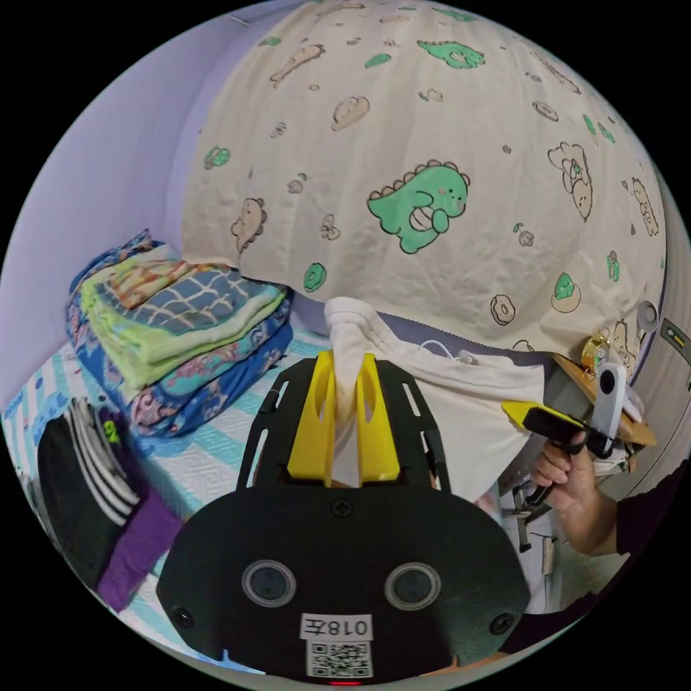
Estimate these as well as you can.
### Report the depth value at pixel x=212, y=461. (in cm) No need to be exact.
41 cm.

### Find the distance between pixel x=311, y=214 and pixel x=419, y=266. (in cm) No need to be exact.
37 cm.

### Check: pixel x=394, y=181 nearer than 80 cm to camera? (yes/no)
Yes.

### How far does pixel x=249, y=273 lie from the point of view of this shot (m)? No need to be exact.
0.72 m.

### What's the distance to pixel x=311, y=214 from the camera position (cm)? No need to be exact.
54 cm.

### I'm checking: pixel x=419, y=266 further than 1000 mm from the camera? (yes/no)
No.

